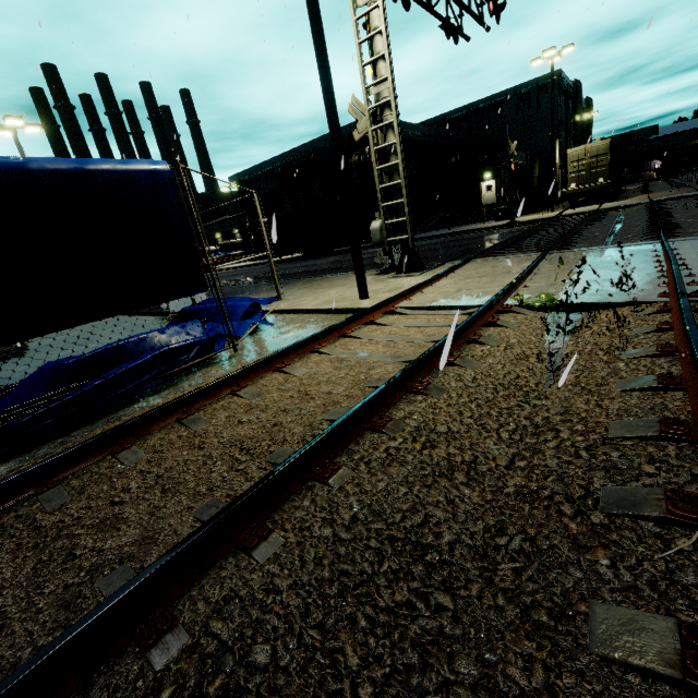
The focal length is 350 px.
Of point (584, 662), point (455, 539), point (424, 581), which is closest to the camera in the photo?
point (584, 662)

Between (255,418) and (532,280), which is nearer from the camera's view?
(255,418)

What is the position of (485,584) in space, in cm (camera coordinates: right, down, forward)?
(65, 111, 165)

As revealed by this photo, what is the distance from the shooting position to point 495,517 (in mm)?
2008

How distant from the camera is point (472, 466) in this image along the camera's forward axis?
7.90 feet

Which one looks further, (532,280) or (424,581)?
(532,280)

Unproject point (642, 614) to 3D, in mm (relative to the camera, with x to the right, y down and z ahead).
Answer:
(1112, 1005, 1320)

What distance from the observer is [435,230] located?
113ft

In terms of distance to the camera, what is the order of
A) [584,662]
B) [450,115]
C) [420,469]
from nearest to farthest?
[584,662] → [420,469] → [450,115]

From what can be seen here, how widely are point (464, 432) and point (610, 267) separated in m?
6.08

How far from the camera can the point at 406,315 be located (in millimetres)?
6547

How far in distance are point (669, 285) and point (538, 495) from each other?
4.85m

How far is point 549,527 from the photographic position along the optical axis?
1841mm

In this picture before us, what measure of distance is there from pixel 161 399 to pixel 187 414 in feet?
4.93

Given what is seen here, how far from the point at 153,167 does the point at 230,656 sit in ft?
18.9

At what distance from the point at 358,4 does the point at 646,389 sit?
10.7m

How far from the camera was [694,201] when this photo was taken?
1652 centimetres

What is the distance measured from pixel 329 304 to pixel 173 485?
20.3 ft

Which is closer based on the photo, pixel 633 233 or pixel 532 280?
pixel 532 280

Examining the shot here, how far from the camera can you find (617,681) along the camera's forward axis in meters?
1.19

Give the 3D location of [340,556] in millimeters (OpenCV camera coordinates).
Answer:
(-43, 1103, 1853)

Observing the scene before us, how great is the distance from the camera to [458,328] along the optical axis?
172 inches

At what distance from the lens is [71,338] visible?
1227 centimetres
